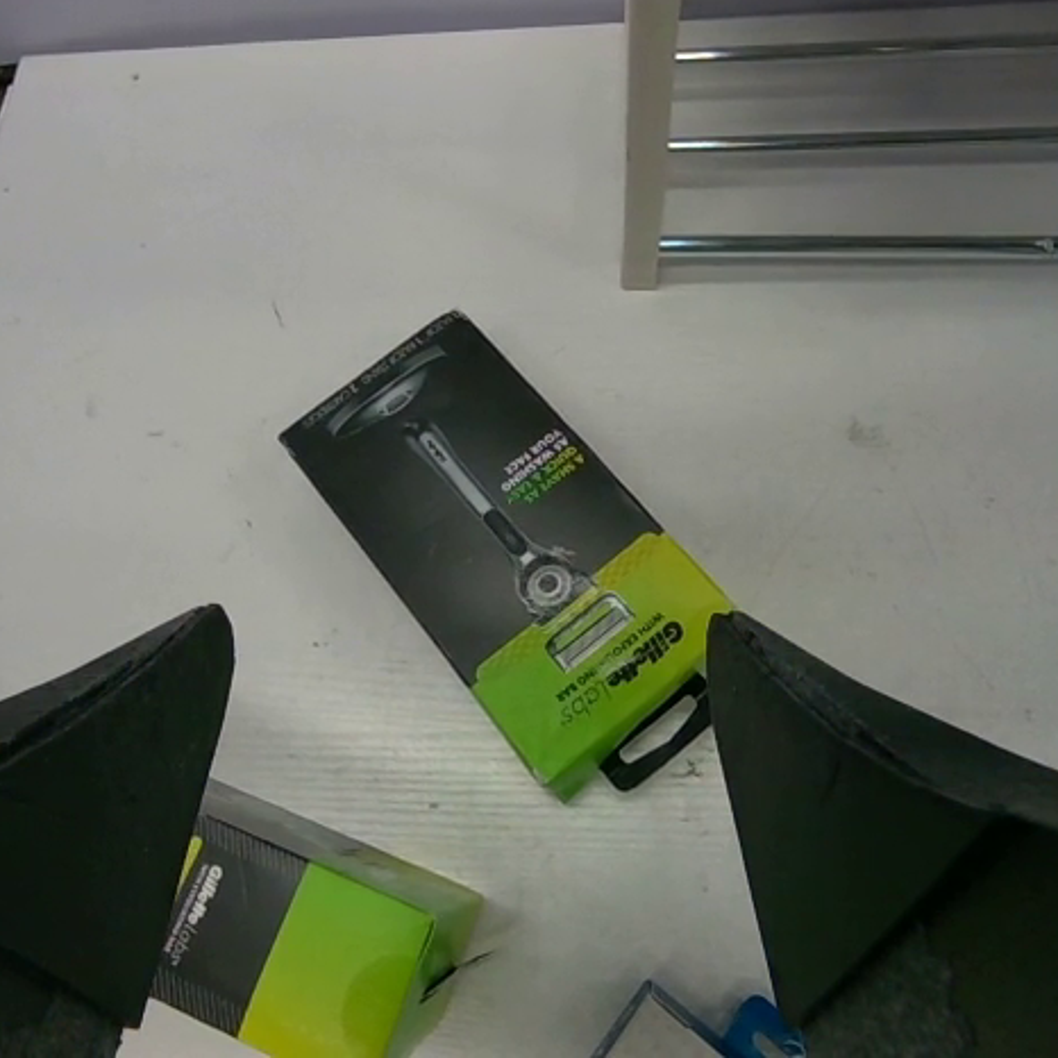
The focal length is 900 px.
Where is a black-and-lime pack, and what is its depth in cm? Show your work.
Pixel: (548, 586)
Endpoints: (382, 360), (677, 749)
Size in pixels = √((677 - 382)² + (749 - 360)²) = 488 px
Physical size ≈ 19.9 cm
Distance = focal length × physical size / size in pixels = 900 × 19.9 / 488 = 36.7 cm
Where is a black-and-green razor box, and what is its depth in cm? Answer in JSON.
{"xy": [316, 945], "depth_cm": 26.8}
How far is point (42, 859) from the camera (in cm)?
8.8
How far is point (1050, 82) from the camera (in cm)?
45.5
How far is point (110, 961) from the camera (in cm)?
10.3
